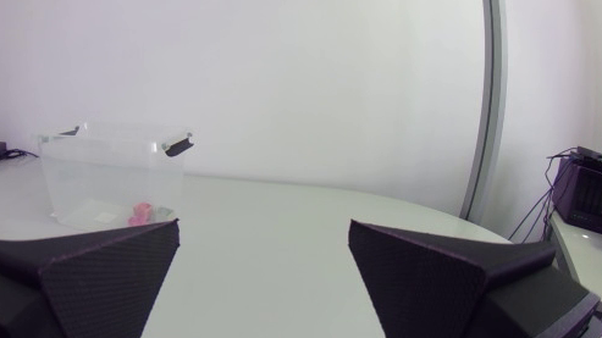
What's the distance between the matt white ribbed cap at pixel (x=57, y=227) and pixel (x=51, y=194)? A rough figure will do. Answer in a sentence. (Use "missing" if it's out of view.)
missing
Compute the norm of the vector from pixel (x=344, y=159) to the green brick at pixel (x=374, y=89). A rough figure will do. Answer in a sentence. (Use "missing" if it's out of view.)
missing
